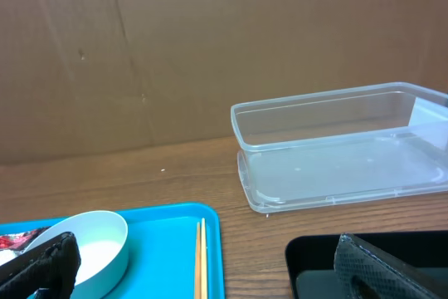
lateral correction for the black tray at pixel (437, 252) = right
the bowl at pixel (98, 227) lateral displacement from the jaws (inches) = 6 to the left
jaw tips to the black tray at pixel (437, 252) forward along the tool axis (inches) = 5
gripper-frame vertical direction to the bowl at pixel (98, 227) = down
